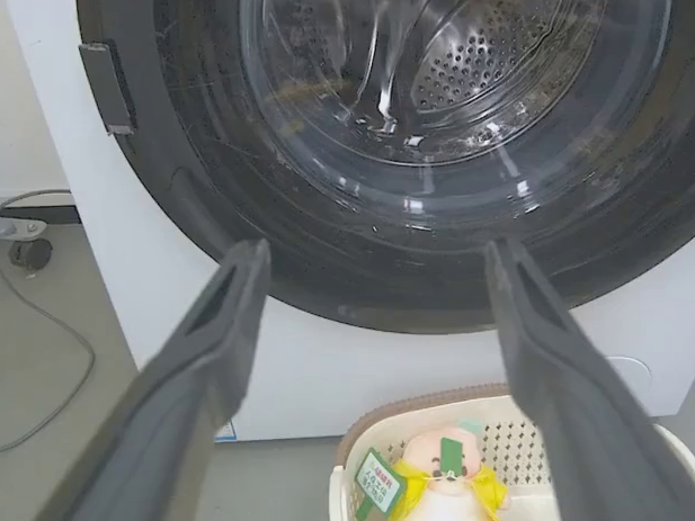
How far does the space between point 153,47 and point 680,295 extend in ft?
1.696

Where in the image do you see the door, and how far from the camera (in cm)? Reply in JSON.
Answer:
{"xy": [457, 24], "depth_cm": 41.2}

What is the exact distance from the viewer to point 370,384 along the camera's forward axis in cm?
60.0

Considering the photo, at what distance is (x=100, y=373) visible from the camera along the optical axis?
2.659 ft

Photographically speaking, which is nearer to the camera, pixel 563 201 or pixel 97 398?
pixel 563 201

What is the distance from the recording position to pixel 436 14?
0.407 m

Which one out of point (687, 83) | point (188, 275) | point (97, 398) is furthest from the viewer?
point (97, 398)

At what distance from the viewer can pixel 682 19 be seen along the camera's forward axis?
1.163ft

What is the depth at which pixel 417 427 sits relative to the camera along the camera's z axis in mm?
538

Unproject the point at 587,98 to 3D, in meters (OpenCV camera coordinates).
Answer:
(0.198, -0.134, 0.435)

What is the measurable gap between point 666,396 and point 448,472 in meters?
0.307

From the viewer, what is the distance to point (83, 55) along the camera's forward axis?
0.353m

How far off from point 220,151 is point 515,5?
0.253 m

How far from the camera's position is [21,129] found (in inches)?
39.21

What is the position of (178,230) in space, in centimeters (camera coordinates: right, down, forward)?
(-14.5, -2.6, 48.0)

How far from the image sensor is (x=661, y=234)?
420 mm

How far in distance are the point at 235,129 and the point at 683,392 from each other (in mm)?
573

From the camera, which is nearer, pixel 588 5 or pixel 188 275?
pixel 588 5
